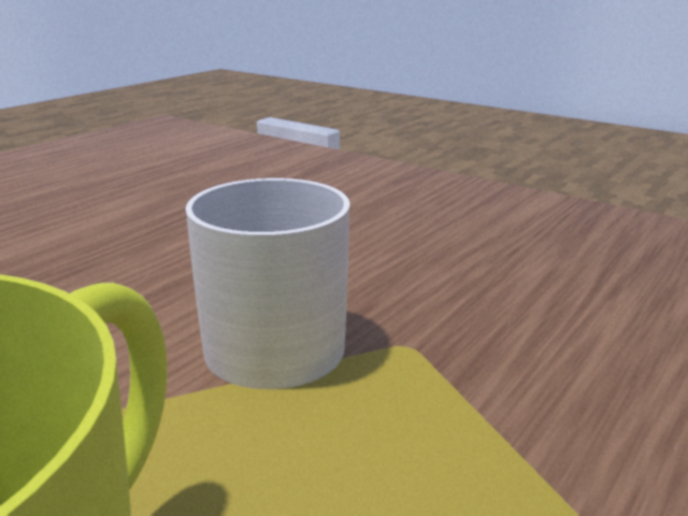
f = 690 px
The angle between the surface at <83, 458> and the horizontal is 88 deg.
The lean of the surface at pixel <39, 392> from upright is 3 deg.
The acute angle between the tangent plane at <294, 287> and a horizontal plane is 89 deg.
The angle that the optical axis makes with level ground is 24 deg.
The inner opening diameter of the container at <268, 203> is 0.057 m.
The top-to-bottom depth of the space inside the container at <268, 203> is 0.062 m.
